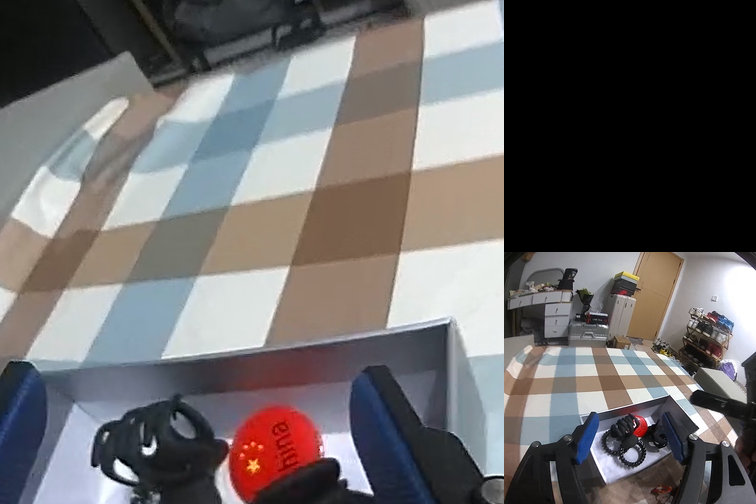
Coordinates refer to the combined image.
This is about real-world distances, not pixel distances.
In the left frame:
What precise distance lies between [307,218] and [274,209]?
2.8 centimetres

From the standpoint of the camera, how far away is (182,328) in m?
0.328

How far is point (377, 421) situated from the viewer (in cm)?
10.3

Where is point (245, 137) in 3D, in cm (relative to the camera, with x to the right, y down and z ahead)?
(-0.5, -8.9, 44.7)

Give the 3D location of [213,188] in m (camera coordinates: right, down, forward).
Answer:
(-0.027, -0.046, 0.419)

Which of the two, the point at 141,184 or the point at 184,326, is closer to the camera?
the point at 184,326

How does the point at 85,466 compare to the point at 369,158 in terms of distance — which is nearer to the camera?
the point at 85,466

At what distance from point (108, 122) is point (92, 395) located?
38.0cm

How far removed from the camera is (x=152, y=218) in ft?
1.423

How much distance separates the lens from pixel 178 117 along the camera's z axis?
525 millimetres

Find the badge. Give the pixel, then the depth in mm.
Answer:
(273, 456), 208 mm

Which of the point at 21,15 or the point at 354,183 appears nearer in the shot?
the point at 354,183

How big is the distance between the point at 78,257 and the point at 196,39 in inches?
63.64

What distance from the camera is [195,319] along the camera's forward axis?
328mm

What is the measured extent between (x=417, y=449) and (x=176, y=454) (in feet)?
0.441

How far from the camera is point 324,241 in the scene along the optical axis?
1.053 feet

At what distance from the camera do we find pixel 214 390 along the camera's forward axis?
0.223 m

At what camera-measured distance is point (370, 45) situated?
452 mm
